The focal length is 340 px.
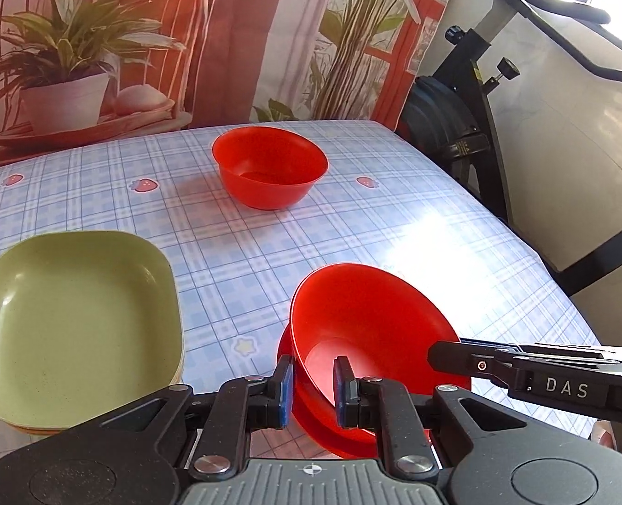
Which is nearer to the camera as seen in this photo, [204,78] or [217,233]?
[217,233]

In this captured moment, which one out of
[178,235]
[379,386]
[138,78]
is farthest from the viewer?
[138,78]

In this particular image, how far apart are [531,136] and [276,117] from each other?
77.7cm

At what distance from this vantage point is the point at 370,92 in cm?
69.4

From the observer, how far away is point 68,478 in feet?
0.139

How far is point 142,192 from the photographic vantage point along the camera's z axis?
0.329 m

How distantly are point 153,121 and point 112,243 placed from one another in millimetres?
379

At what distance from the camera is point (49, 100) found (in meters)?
0.362

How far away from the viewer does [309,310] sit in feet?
0.633

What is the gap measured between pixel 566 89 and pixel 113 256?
1.125 metres

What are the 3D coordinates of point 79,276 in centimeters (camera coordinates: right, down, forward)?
(-17.7, 1.5, 22.0)

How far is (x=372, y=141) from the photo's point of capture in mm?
548

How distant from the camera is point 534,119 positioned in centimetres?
83.3

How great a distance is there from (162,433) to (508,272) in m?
0.448

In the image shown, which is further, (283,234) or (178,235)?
(283,234)

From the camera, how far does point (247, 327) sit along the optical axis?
0.254 m

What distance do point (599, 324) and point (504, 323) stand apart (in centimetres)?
76.9

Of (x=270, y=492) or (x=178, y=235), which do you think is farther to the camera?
(x=178, y=235)

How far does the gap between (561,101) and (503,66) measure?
31.3 cm

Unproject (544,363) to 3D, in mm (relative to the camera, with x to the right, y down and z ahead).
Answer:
(101, 46, 118)

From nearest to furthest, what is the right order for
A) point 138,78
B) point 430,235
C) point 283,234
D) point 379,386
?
point 379,386 < point 283,234 < point 430,235 < point 138,78

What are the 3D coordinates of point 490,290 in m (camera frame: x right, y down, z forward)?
(0.210, 0.041, 0.364)

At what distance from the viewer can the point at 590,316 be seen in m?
0.757
